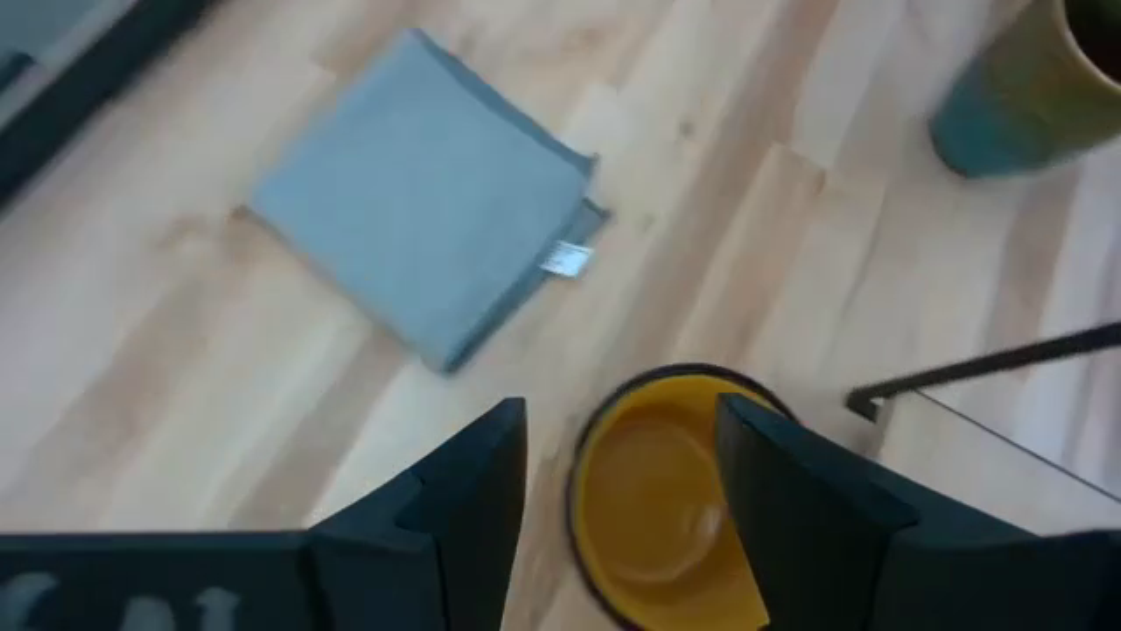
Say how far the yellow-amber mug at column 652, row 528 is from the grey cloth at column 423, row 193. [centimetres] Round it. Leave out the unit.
23
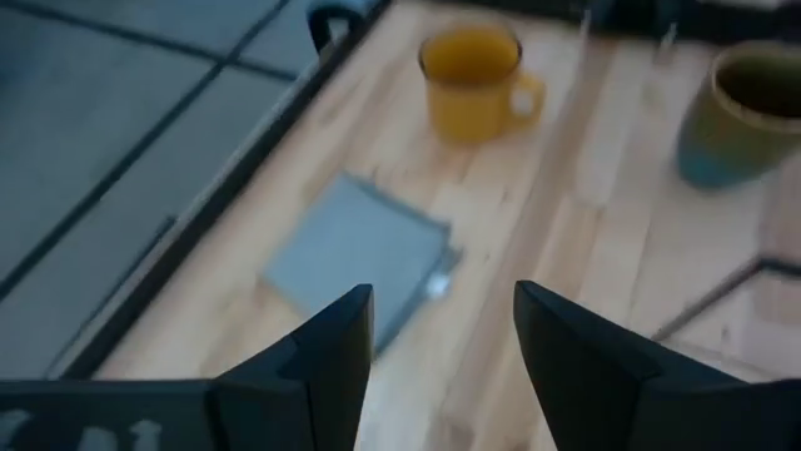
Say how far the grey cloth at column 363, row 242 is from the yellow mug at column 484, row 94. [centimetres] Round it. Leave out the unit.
20
